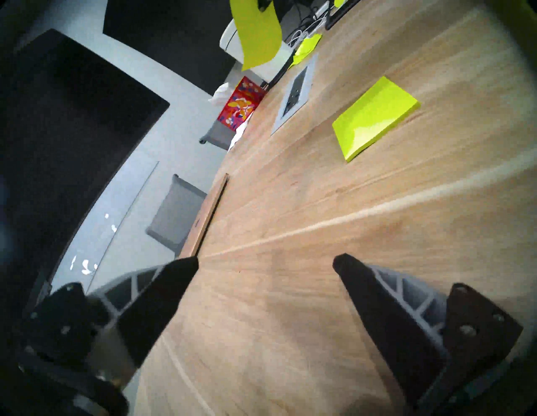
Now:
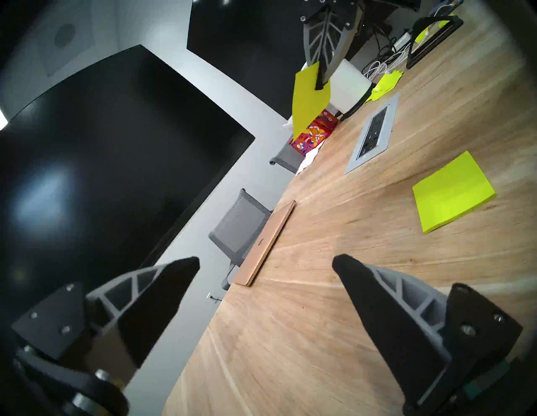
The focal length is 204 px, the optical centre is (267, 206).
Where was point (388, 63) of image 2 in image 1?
[309, 30]
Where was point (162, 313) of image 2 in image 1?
on the gripper
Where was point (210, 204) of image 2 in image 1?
[144, 198]
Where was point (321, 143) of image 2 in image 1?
[249, 116]
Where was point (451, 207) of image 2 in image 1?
[371, 129]
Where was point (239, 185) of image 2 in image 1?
[171, 172]
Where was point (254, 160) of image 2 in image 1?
[184, 143]
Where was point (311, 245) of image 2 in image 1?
[243, 209]
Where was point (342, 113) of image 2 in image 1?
[267, 83]
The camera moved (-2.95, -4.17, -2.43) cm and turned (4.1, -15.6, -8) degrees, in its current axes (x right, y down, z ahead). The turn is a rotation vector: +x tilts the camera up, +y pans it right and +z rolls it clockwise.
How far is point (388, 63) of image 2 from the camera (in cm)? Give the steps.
In image 1: (309, 30)
Lens distortion: too large to triangulate
Depth by eye ≈ 76.1 cm
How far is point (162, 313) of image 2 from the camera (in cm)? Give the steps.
In image 1: it moves with the camera, so can't triangulate
Depth by eye ≈ 7.8 cm
